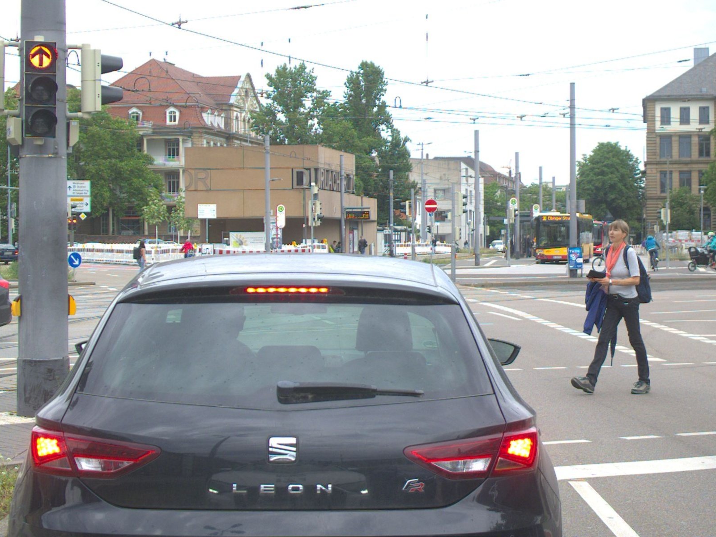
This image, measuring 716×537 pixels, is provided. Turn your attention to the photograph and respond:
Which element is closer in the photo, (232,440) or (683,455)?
(232,440)

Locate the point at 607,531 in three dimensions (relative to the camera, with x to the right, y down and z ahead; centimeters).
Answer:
(131, 137, 806)

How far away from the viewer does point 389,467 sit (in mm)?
4339

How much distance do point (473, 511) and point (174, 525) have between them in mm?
850

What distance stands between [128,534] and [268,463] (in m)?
0.45

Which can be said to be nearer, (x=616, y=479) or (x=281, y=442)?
(x=281, y=442)

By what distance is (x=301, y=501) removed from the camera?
4.29 meters

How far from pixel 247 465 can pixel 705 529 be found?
455 centimetres

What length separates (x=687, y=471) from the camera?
34.1ft

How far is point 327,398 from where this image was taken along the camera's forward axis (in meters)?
4.34

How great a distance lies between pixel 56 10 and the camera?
1298 cm

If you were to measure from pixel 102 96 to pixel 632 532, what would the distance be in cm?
685

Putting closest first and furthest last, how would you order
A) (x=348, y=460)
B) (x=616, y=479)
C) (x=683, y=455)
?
(x=348, y=460)
(x=616, y=479)
(x=683, y=455)

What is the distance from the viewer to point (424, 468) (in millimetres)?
4319

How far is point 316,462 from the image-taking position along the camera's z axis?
4.30 meters

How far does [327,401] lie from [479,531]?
1.88ft

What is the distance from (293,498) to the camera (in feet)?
14.0

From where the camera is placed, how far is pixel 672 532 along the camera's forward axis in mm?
8112

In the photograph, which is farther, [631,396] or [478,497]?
[631,396]

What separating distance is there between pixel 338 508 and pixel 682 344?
793 inches

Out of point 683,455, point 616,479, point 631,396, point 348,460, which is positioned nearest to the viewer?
point 348,460

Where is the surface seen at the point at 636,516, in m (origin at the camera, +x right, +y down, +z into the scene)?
(1.56, 1.38, 8.60)

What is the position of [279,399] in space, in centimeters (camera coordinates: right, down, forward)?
(-23, 38, 448)
